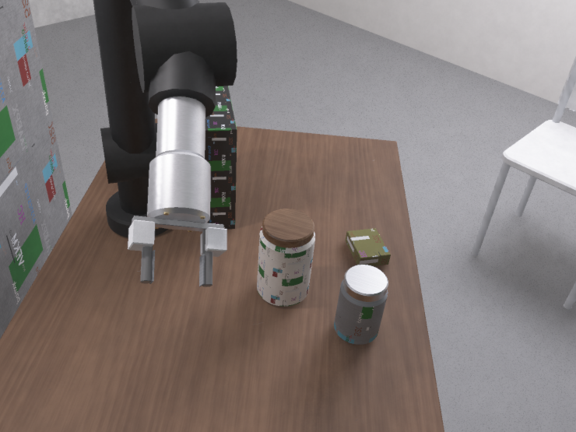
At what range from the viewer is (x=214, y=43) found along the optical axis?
578 millimetres

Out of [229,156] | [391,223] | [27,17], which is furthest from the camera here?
[27,17]

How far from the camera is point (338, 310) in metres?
0.80

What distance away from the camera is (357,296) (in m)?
0.76

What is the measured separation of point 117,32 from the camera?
722mm

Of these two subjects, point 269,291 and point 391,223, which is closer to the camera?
point 269,291

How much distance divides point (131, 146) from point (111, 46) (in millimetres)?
170

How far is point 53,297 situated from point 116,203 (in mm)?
198

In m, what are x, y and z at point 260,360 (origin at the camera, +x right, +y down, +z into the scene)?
(-0.037, 0.195, 0.786)

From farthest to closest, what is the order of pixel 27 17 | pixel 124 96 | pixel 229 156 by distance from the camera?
pixel 27 17 > pixel 229 156 > pixel 124 96

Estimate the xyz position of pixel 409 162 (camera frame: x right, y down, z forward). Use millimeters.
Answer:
(585, -260, 2798)

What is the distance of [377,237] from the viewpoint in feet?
3.19

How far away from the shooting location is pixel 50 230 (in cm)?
135.5

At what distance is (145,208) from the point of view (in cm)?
95.1

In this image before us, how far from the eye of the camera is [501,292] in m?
2.14

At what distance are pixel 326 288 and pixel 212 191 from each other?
242 millimetres

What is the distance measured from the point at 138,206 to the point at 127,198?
0.02 metres

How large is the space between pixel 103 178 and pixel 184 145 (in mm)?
592

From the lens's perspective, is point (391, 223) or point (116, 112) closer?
point (116, 112)

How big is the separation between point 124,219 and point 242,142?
36.8 cm

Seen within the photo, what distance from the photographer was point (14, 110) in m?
1.13

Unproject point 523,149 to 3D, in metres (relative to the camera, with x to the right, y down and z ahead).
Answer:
(0.834, -0.237, 2.053)
